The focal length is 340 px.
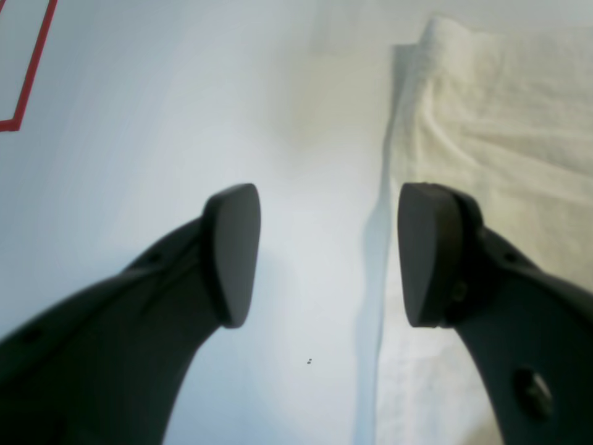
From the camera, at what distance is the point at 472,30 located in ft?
0.629

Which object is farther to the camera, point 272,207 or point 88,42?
point 88,42

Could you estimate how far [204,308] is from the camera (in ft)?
0.297

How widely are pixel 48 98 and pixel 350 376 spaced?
1.067ft

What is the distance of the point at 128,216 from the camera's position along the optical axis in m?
0.249

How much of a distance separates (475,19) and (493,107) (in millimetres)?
61

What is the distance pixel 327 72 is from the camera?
0.220 meters

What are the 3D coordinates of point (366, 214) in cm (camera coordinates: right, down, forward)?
(4.1, -0.4, 19.1)

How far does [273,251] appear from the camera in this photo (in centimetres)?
20.6

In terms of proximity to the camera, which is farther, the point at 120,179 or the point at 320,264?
the point at 120,179

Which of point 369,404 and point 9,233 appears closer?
point 369,404

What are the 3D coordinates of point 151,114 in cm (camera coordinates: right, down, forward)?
(-10.6, -8.0, 26.4)

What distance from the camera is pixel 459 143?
181mm

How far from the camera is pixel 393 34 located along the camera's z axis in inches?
8.27

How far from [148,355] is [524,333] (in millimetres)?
78

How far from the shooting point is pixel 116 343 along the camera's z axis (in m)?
0.066

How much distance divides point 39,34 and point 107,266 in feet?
0.790
